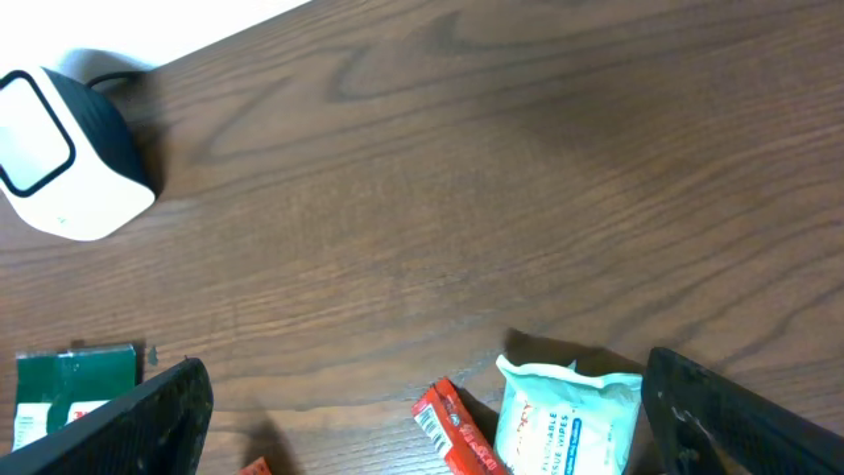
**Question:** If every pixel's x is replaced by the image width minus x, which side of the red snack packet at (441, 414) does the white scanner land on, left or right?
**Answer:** Right.

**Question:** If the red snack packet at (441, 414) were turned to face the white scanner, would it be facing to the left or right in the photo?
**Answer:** Left.

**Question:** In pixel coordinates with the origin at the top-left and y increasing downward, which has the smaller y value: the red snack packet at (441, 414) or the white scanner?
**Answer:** The white scanner.

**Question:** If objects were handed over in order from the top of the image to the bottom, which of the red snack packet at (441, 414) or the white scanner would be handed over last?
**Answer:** The red snack packet.

